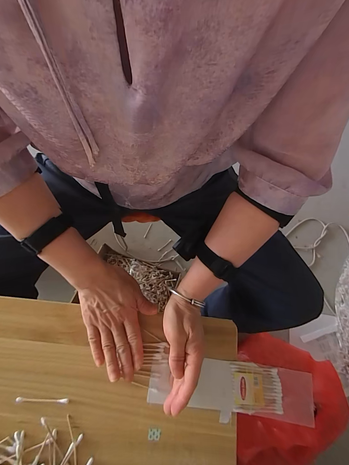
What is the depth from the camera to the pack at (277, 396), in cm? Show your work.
Opposite edges: (233, 387), (314, 402)
Physical size across the view ≈ 12.3 cm
Size in the image = √((314 − 233)² + (402 − 387)²) = 82 px
Focal length ≈ 230 px
Distance from the camera = focal length × physical size ÷ size in the image = 230 × 12.3 ÷ 82 = 34.5 cm
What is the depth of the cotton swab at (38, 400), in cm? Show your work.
Opposite edges: (15, 400), (69, 401)
Physical size across the view ≈ 7.6 cm
Size in the image = √((69 − 15)² + (401 − 400)²) = 54 px
Distance from the camera = focal length × physical size ÷ size in the image = 230 × 7.6 ÷ 54 = 32.4 cm
